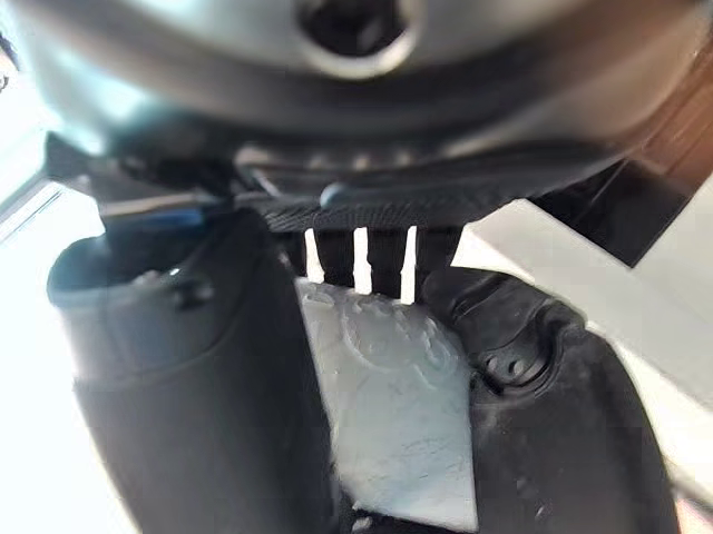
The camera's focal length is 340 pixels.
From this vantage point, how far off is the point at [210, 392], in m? 0.051 meters
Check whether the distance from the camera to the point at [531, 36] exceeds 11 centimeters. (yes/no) no
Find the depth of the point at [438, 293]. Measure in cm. 9.8 centimeters
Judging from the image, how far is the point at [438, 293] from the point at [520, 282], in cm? 2.3 centimeters
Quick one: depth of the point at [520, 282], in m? 0.094 meters
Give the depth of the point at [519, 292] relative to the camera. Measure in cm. 9.2 centimeters
